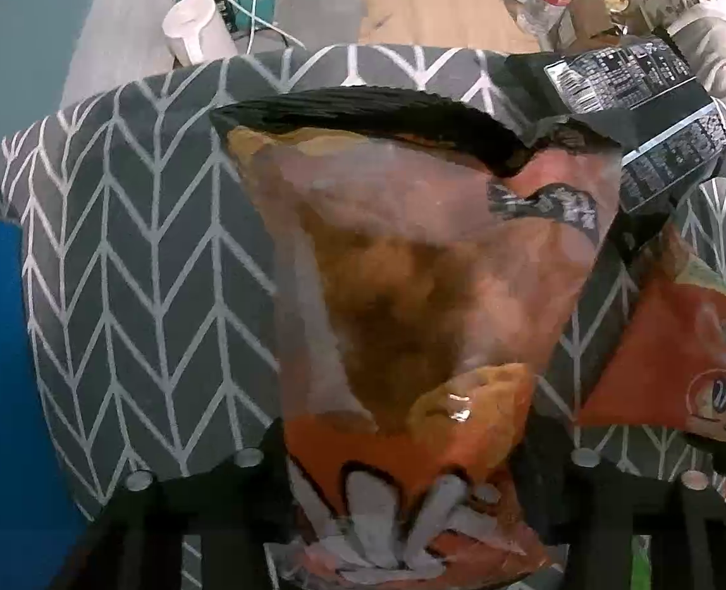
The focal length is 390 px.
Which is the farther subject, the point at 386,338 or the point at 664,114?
the point at 664,114

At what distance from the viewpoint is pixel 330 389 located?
7.0 centimetres

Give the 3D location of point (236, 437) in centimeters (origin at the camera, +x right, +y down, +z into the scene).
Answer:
(-4.9, 5.4, 13.6)

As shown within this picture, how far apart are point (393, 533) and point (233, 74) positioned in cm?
16.4

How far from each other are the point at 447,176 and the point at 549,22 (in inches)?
43.53

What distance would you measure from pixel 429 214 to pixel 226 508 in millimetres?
69

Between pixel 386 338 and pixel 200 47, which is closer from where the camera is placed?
pixel 386 338

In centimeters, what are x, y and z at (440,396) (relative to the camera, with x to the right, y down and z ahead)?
(1.3, 1.8, 6.5)

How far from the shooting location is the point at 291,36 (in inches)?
32.23

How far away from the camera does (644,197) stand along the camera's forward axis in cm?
10.8

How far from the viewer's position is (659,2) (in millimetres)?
526

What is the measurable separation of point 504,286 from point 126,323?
141 mm

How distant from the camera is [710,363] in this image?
0.321ft

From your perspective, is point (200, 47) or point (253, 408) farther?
point (200, 47)

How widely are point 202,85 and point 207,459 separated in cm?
15.0

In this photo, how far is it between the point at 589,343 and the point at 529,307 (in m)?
0.094

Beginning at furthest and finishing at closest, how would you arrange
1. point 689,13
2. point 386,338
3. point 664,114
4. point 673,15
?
point 673,15 → point 689,13 → point 664,114 → point 386,338

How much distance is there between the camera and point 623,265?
0.132m

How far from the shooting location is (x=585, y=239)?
0.062 metres

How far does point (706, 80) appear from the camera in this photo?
0.469 metres

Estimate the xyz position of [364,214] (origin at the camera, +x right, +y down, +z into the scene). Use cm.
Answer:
(0.0, -1.3, 6.3)

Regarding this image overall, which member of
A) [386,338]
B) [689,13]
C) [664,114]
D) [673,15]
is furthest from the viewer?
[673,15]

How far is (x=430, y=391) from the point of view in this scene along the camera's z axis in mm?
65
